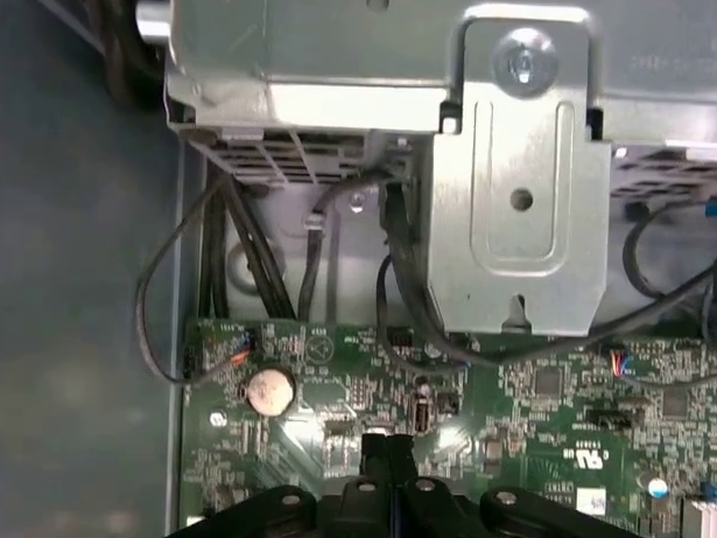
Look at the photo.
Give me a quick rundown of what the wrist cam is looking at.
It's the inside of an opened electronics chassis, with a populated board along the lower part and a metal housing with a screwed-down bracket above it. Several dark cables run between the two, some looping over the board. The dark gripper fingers are at the bottom edge.
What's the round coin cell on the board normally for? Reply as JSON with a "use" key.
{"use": "backup power for the clock and stored settings when main power is off"}
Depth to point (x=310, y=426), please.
20.5 centimetres
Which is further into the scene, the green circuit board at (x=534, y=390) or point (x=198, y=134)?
the green circuit board at (x=534, y=390)
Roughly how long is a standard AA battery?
A standard AA battery is about 50 mm long.
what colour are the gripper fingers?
black
